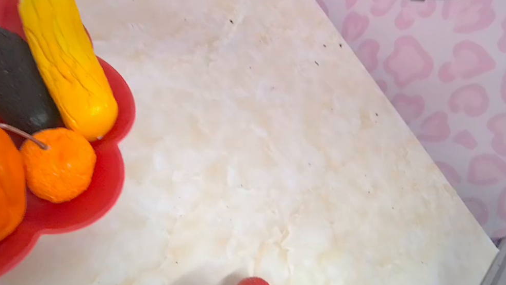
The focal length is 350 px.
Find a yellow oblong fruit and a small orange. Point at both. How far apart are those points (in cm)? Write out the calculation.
Yellow oblong fruit: at (55, 32), depth ≈ 26.0 cm
Small orange: at (59, 168), depth ≈ 23.6 cm
Difference in the image plane ≈ 9.8 cm
Depth difference = 26.0 - 23.6 = 2.4 cm
Distance = √(difference in the image plane² + depth difference²) = √(9.8² + 2.4²) = 10.1 cm
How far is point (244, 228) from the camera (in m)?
0.353
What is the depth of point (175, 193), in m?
0.333
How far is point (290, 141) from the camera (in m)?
0.456
